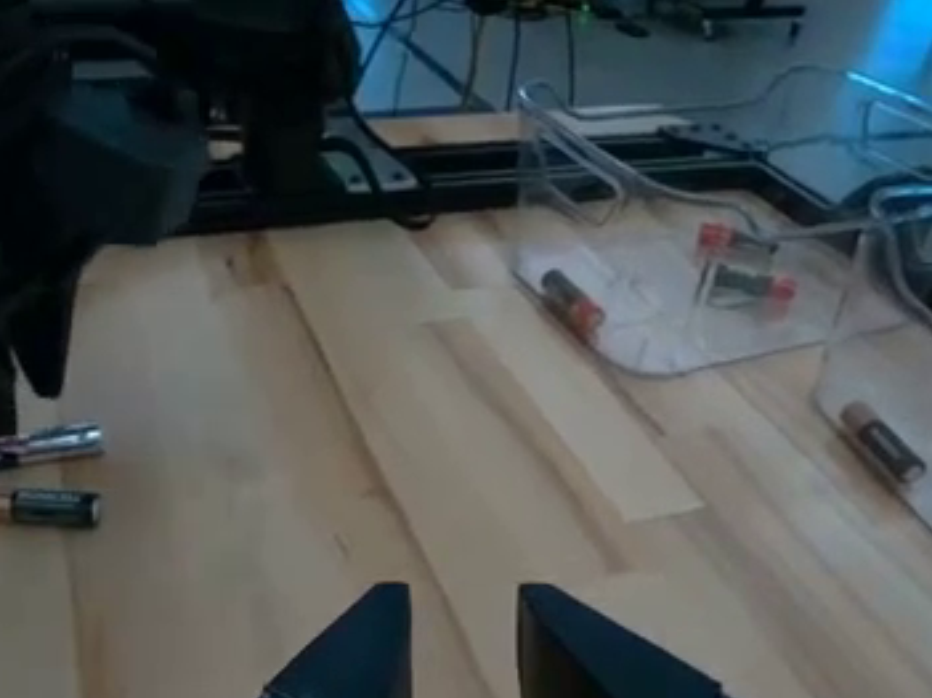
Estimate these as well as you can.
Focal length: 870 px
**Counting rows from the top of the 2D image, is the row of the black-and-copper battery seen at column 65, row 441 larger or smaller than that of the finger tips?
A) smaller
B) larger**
A

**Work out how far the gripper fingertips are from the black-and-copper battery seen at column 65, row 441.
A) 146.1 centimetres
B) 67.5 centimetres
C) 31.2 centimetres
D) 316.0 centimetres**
C

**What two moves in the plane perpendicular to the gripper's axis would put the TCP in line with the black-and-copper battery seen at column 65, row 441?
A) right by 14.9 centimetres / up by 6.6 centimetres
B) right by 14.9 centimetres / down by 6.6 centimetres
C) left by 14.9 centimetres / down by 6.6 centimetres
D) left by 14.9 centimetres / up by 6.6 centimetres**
C

